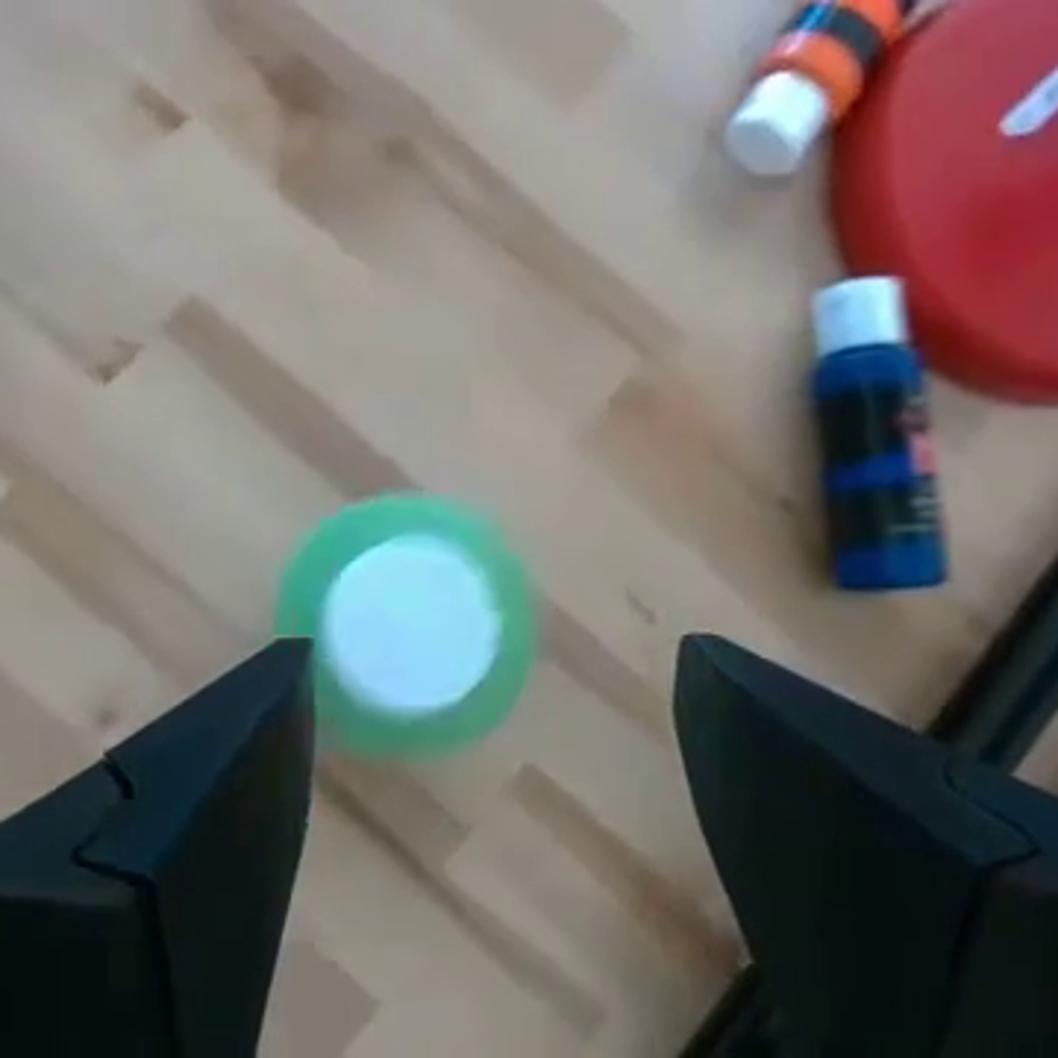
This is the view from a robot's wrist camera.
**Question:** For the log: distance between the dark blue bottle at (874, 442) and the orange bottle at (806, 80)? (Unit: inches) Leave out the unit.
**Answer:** 4.7

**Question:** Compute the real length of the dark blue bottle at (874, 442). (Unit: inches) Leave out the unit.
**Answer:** 3.9

